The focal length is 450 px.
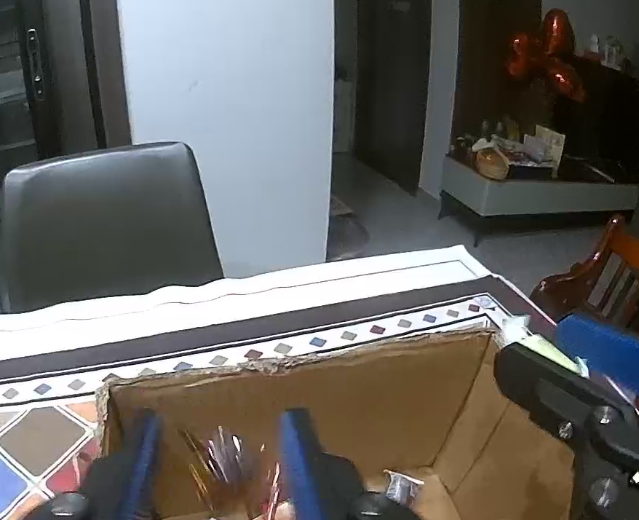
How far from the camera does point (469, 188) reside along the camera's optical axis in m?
2.324

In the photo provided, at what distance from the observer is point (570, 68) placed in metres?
2.190

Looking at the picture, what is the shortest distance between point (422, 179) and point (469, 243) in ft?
2.079

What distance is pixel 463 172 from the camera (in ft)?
7.723

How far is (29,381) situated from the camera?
14.80 inches

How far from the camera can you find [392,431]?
0.932 feet

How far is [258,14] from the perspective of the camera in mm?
1099

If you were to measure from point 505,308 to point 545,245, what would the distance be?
2199 mm

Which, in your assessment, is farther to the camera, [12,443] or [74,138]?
[74,138]

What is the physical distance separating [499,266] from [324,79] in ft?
4.528

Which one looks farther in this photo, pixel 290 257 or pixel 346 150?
pixel 346 150

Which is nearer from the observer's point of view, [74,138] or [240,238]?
[74,138]

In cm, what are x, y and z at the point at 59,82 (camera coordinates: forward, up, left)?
(105.3, 53.4, 70.7)

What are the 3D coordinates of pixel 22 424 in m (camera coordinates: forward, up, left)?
(0.329, -0.151, 0.271)

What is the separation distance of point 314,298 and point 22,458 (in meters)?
0.373

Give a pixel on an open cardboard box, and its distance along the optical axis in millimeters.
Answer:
[299, 369], 228 millimeters

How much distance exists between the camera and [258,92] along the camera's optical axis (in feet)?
3.968

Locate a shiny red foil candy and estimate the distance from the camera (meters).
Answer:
[226,460], 0.244 meters

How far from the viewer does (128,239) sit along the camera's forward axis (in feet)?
2.421
